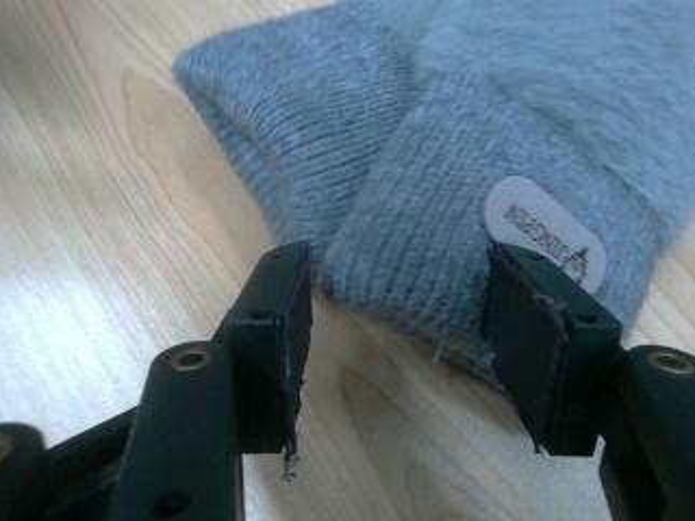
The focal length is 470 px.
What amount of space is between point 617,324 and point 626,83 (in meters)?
0.115

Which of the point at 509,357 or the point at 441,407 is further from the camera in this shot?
the point at 441,407

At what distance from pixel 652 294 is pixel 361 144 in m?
0.110

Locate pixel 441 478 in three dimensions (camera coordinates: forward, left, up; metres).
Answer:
(0.126, -0.025, -0.059)

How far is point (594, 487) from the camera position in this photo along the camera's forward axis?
12.8 centimetres

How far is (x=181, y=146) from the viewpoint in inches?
6.16

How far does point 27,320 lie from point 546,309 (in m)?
0.134

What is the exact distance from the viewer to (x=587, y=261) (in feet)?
0.358

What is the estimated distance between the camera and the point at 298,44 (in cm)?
12.8

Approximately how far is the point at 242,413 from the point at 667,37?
0.605 ft

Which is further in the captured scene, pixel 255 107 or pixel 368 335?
pixel 368 335

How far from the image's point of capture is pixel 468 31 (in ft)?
0.487

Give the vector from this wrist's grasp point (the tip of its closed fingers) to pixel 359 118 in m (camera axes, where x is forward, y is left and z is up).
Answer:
(0.005, 0.007, 0.042)

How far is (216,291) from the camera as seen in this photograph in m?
0.139

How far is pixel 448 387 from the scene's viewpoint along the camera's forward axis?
0.135 m

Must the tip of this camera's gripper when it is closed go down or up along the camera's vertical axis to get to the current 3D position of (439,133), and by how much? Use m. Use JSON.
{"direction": "up", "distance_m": 0.036}

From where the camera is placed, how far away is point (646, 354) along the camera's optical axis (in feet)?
0.224

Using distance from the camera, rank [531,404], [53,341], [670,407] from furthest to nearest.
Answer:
[53,341]
[531,404]
[670,407]

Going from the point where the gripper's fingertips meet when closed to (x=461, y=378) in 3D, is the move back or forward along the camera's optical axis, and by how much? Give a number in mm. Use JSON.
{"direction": "forward", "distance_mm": 24}

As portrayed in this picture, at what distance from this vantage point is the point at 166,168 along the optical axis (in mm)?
153

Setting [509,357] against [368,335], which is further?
[368,335]

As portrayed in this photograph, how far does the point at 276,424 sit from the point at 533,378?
0.043 metres

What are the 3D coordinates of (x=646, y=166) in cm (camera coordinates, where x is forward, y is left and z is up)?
(13.8, -8.9, 2.8)

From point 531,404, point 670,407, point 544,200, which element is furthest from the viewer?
point 544,200

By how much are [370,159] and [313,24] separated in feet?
0.163

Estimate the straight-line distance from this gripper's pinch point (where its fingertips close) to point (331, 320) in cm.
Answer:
3.3

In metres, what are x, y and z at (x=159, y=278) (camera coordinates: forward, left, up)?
(0.139, 0.055, -0.005)
